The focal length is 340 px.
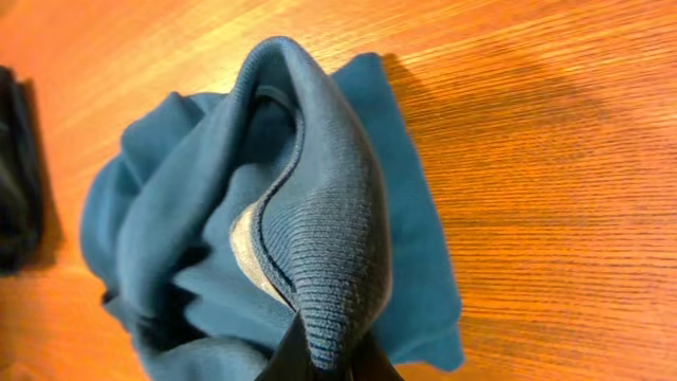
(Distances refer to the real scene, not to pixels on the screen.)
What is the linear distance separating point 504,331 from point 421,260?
65 millimetres

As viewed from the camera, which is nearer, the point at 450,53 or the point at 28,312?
the point at 450,53

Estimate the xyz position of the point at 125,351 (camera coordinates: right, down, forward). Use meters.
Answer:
(-0.252, 0.195, 0.408)

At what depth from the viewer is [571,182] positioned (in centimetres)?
16.2

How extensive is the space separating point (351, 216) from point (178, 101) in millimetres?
146

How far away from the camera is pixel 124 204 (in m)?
0.192

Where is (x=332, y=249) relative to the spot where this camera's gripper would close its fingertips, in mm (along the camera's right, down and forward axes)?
(0, -20, -11)

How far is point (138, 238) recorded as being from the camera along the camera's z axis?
17.2cm

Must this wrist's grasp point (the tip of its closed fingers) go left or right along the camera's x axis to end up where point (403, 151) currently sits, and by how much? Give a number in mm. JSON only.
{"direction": "right", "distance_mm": 36}

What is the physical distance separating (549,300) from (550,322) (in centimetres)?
1.2

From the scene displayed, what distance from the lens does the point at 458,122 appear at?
185mm

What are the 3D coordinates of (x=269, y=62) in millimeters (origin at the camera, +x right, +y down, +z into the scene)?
(-26, -49, 133)

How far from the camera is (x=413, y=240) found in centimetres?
17.3

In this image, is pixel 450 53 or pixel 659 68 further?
pixel 450 53

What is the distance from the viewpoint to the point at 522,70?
167mm

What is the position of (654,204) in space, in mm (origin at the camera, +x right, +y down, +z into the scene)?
(138, 7, 147)

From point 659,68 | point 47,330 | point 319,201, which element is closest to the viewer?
point 319,201

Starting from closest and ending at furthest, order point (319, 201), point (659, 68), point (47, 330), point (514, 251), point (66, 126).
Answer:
point (319, 201) < point (659, 68) < point (514, 251) < point (66, 126) < point (47, 330)

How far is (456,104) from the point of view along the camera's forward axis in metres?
0.185

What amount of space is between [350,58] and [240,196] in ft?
0.381

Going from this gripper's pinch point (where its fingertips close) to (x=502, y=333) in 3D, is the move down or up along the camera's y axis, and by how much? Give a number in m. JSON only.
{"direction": "down", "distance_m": 0.043}

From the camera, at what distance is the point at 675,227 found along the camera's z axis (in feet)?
0.475

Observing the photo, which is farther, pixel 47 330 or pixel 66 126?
pixel 47 330

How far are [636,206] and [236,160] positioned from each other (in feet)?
0.591

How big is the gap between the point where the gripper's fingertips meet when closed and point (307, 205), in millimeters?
31

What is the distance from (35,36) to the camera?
1.451 ft
